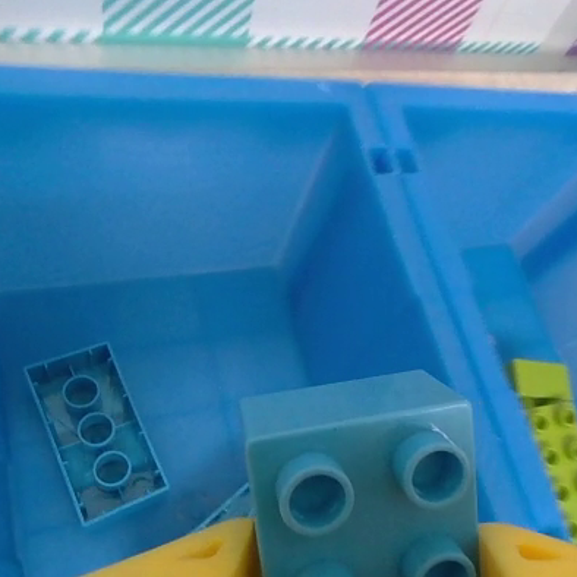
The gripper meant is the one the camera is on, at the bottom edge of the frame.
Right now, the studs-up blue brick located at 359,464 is 2.3 cm from the gripper tips.
